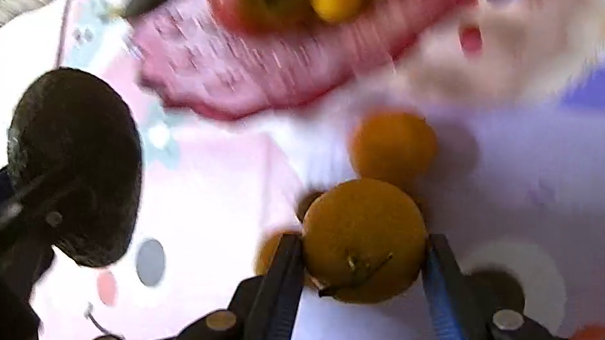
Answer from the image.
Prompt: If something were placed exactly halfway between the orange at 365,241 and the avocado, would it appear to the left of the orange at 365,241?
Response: Yes.

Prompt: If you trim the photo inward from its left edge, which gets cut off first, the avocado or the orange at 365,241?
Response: The avocado.

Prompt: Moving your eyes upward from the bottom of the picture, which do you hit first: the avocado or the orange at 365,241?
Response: The orange.

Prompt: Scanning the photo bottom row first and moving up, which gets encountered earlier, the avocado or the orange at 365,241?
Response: The orange.

